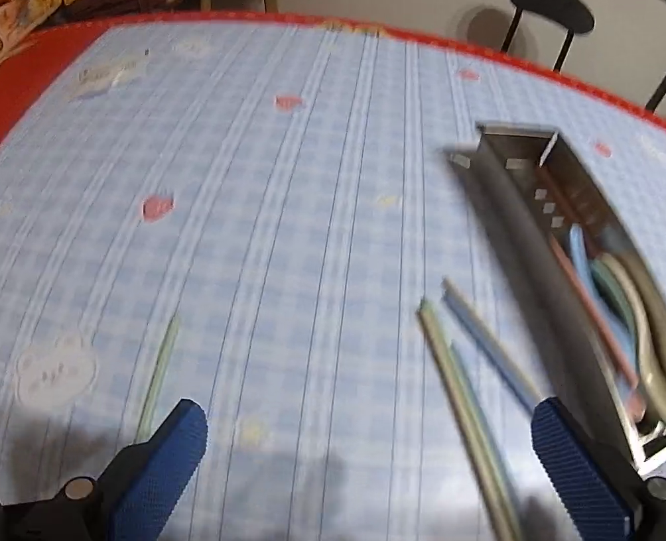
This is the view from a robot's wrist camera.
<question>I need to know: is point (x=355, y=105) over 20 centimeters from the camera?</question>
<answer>Yes.</answer>
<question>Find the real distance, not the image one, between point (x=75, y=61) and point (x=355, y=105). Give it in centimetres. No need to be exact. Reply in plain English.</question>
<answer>The distance from point (x=75, y=61) to point (x=355, y=105) is 38 centimeters.</answer>
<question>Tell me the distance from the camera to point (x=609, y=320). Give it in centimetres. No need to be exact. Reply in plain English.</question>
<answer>Measured from the camera, point (x=609, y=320) is 23 centimeters away.</answer>
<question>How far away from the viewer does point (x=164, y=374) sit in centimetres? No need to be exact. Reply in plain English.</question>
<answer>The distance from the camera to point (x=164, y=374) comes out to 22 centimeters.</answer>
